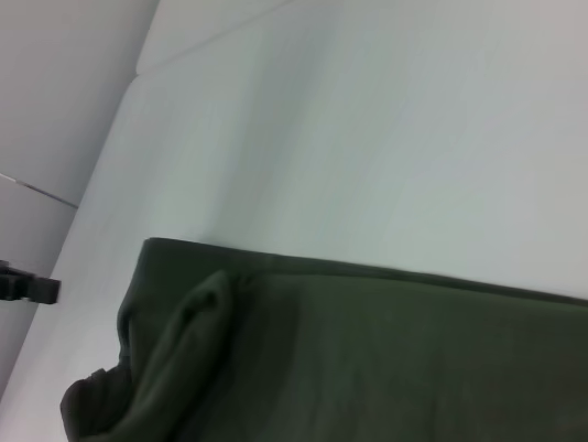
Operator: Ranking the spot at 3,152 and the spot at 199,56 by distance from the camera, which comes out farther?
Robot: The spot at 3,152
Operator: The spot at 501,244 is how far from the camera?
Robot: 35.1 centimeters
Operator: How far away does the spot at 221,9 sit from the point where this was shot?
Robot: 80.6 centimeters
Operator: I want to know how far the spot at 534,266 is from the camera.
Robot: 33.1 centimeters
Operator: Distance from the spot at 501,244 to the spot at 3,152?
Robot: 80.7 centimeters
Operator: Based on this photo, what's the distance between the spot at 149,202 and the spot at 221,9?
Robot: 25.1 centimeters
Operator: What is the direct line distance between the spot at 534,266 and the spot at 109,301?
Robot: 51.4 centimeters
